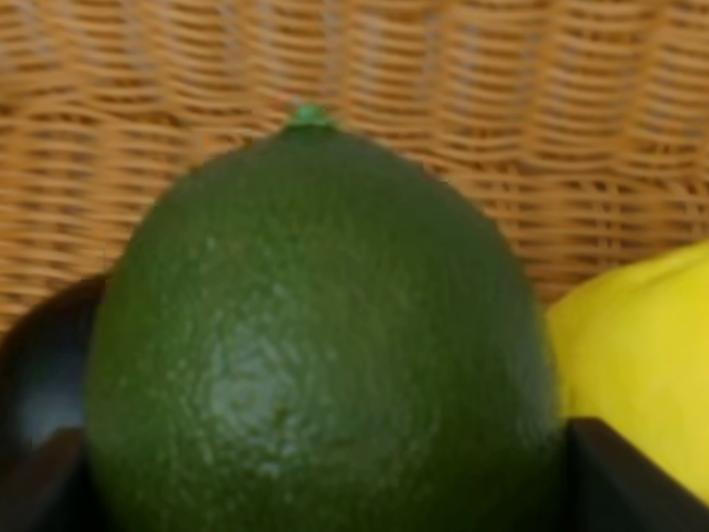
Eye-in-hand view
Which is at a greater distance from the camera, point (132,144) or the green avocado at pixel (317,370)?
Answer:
point (132,144)
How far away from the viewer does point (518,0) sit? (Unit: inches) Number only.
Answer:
9.0
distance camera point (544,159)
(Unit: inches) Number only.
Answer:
10.6
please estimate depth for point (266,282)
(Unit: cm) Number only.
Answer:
9.1
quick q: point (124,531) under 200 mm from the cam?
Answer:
Yes
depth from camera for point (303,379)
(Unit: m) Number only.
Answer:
0.088
